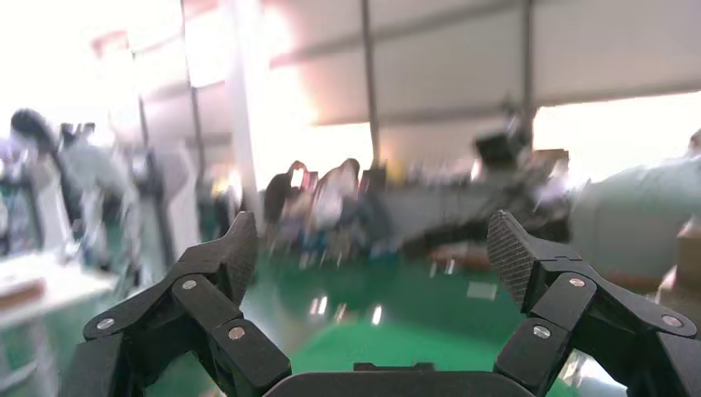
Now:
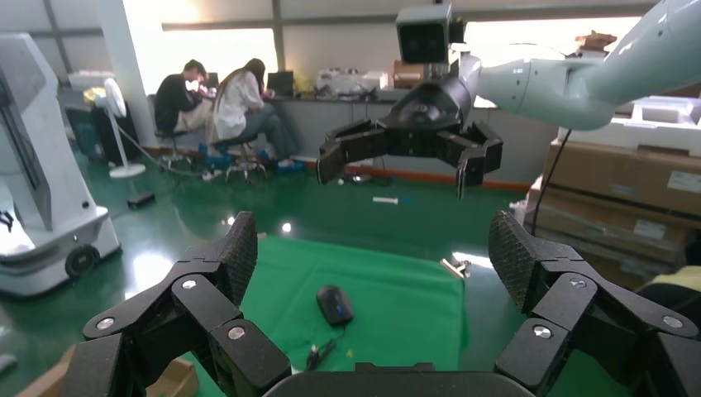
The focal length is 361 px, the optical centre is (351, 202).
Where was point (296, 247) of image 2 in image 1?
[379, 333]
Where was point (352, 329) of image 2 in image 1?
out of view
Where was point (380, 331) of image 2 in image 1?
out of view
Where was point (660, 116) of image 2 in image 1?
out of view
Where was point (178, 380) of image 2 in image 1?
out of view
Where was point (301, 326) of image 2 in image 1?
out of view
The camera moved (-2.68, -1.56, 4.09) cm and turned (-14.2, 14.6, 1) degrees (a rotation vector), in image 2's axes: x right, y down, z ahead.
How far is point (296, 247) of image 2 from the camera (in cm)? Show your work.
In image 1: (379, 333)
Lens distortion: small
Corrected for the turn = (379, 333) rotated by (14.2, -14.6, -1) degrees = (288, 239)
Disparity in x = 288 - 296 = -8 px, too small to triangulate
Estimated depth ~ 94.3 cm
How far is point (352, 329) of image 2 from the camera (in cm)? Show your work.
In image 1: out of view, so can't triangulate
Estimated depth ~ 69.2 cm
